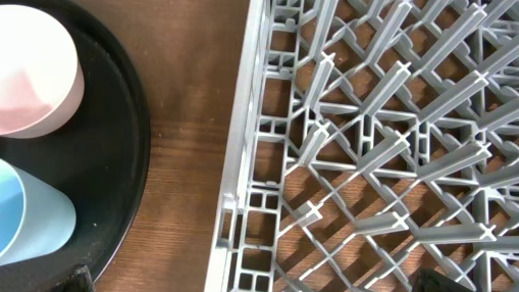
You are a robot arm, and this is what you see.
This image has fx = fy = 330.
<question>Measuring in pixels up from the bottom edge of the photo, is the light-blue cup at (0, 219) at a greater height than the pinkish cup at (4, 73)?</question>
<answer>No</answer>
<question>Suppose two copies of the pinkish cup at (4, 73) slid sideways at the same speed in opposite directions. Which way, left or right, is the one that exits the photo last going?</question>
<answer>Right</answer>
